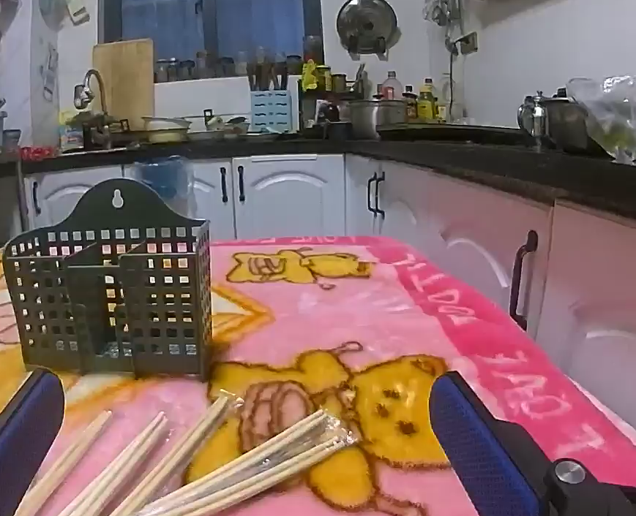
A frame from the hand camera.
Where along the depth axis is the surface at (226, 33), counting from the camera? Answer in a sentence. The depth is 205.5 cm.
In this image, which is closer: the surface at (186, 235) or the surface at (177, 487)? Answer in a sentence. That's the surface at (177, 487).
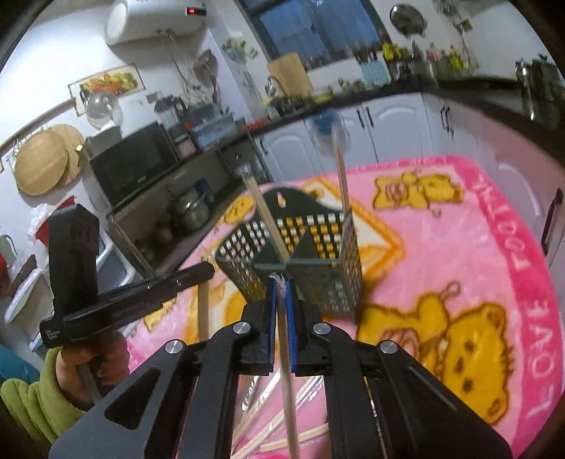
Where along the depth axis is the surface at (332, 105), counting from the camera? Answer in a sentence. The depth is 119.2 cm.
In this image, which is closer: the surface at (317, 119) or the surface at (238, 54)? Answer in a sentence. That's the surface at (317, 119).
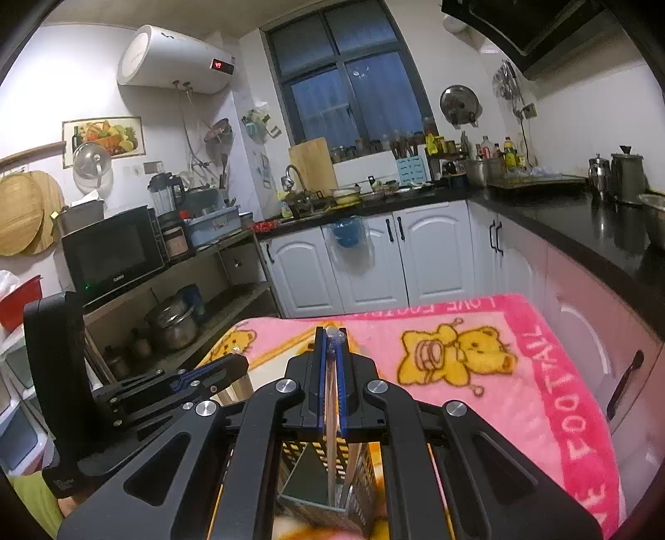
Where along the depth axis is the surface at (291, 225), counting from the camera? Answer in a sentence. The depth is 149.2 cm.
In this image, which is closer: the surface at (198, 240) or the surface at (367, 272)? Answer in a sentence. That's the surface at (198, 240).
